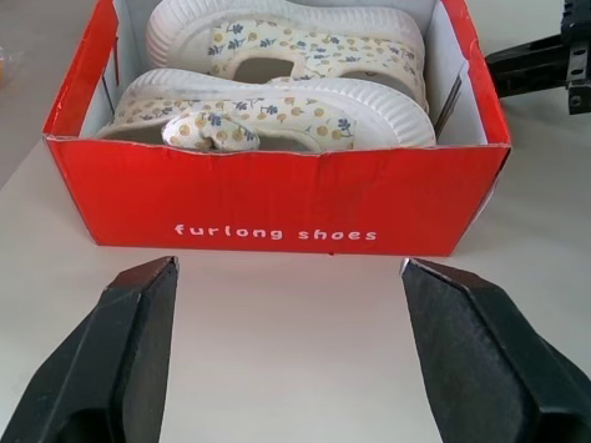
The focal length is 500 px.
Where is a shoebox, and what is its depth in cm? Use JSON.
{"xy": [407, 200], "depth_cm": 22.4}
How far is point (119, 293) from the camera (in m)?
0.077
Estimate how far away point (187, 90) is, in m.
0.252
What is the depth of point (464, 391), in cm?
7.5
